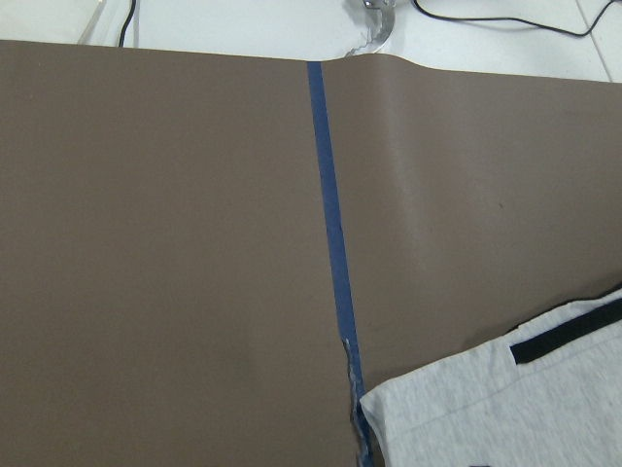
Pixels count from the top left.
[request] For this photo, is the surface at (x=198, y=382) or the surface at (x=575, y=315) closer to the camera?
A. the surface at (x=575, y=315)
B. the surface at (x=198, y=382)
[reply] B.
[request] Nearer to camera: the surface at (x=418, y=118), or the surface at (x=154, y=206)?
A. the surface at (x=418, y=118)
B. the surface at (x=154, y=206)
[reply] B.
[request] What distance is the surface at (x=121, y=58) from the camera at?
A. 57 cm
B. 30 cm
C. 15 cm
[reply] B.
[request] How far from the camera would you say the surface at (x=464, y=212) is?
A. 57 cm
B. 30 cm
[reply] B.
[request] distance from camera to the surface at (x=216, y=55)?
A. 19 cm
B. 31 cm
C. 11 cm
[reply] B.
